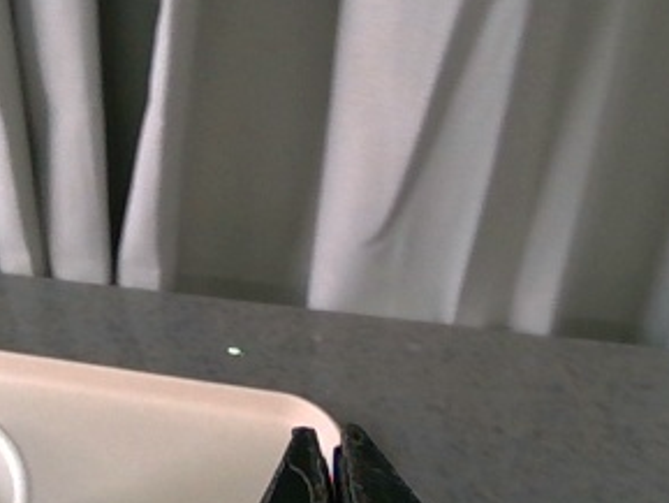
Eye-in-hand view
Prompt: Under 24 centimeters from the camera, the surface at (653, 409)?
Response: no

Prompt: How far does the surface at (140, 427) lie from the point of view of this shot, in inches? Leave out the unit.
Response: 16.6

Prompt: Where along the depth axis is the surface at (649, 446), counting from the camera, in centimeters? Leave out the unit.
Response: 43.3

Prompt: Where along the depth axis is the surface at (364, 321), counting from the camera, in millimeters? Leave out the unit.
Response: 495

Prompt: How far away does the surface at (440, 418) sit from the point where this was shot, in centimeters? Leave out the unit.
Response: 44.0

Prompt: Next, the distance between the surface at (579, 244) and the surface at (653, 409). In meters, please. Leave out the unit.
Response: 0.086

